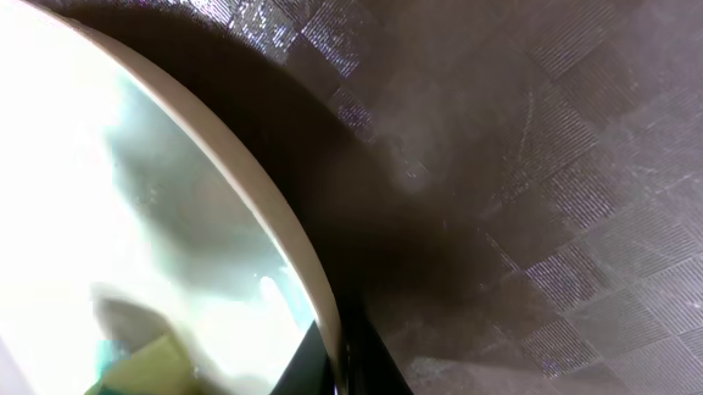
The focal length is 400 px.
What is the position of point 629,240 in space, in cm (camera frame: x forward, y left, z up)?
(7.0, -4.9, -0.8)

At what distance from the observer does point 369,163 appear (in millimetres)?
81

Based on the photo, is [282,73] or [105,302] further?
[105,302]

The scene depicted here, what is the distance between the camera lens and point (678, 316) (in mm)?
73

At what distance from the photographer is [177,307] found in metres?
0.116

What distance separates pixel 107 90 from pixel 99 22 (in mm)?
16

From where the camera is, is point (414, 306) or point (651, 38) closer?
point (651, 38)

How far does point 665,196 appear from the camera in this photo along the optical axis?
6.6 cm

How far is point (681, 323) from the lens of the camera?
7.3 centimetres

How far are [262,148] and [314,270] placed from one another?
0.097 feet

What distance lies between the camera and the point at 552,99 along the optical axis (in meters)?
0.066

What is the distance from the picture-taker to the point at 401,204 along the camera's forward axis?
8.2 centimetres

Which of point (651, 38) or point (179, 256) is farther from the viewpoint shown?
point (179, 256)

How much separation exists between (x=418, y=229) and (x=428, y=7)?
4.2cm

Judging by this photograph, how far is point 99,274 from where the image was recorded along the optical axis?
4.92 inches

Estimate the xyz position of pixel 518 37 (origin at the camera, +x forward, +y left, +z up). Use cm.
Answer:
(6.4, -2.7, 2.6)

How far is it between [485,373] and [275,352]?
5.3 centimetres
